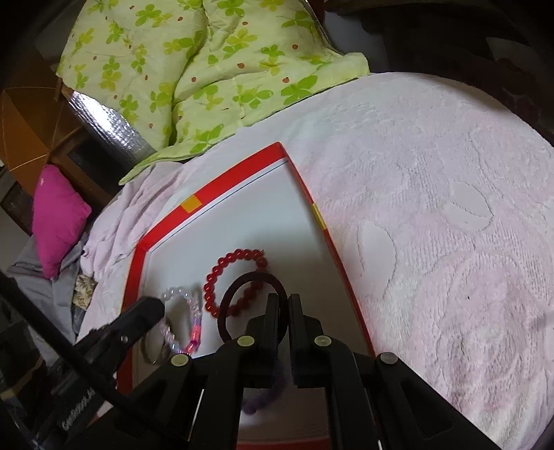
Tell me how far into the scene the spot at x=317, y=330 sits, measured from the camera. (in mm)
About 92 mm
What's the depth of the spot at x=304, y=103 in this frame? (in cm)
About 36.2 cm
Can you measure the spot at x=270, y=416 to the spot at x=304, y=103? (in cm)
About 47.8 cm
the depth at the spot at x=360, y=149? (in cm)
About 20.8 cm
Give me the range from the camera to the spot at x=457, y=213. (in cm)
About 12.4 cm
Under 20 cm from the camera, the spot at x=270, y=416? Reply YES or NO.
YES
